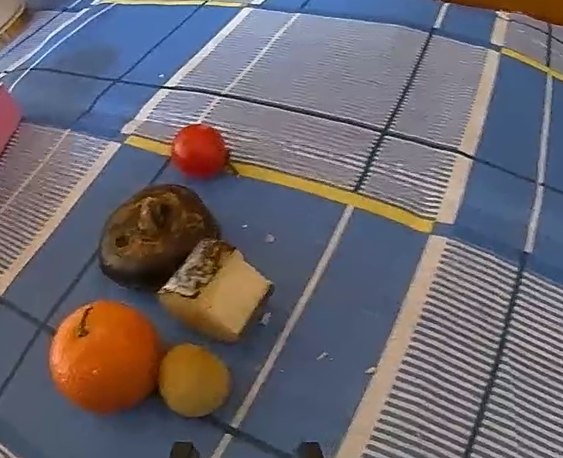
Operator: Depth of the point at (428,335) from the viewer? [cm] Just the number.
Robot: 16.4
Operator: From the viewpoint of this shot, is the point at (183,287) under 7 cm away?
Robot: no
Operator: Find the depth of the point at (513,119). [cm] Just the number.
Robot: 23.0
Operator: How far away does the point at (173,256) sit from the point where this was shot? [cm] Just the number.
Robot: 17.6
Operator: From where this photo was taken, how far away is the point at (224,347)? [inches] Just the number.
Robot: 6.7
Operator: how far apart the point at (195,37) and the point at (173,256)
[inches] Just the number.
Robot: 7.9
